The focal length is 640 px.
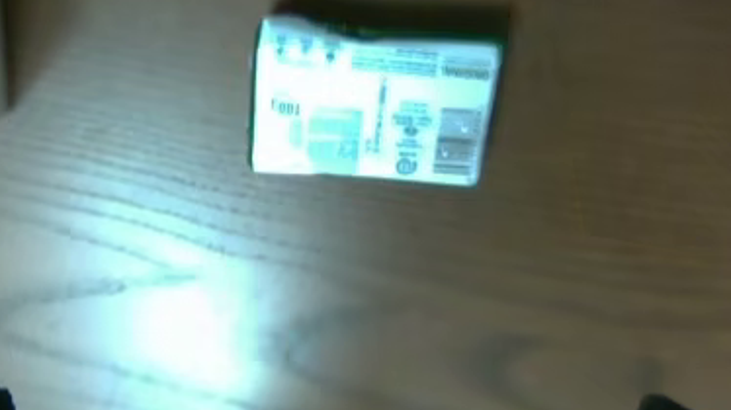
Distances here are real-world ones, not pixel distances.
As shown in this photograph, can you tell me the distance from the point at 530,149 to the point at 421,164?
0.183 ft

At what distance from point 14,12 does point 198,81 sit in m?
0.077

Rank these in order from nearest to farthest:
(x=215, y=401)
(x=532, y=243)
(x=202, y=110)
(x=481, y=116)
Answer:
(x=481, y=116) < (x=202, y=110) < (x=532, y=243) < (x=215, y=401)

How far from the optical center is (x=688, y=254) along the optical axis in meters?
0.288

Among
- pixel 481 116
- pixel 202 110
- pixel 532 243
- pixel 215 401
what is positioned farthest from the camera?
pixel 215 401

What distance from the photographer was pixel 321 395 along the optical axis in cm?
30.7

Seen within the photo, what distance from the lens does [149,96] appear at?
0.834ft

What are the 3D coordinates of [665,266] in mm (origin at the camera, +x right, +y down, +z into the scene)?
(132, 27, 290)

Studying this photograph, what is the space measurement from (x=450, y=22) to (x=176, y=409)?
221mm

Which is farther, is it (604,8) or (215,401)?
(215,401)

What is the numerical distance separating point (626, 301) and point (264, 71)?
0.192m

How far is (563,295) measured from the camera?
29.2 cm

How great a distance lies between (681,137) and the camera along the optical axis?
0.269 metres

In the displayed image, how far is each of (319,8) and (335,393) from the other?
0.585 feet

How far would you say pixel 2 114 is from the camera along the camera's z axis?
25.4 centimetres

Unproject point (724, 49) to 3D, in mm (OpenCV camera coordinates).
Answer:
(139, -60, 258)

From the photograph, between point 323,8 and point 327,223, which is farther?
point 327,223

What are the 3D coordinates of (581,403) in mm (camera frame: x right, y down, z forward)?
(103, 96, 313)

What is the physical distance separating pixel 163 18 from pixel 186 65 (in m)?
0.020

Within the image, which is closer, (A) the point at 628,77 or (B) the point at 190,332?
(A) the point at 628,77

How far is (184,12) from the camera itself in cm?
24.4

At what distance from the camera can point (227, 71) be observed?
0.252 metres

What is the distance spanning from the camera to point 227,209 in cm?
27.2
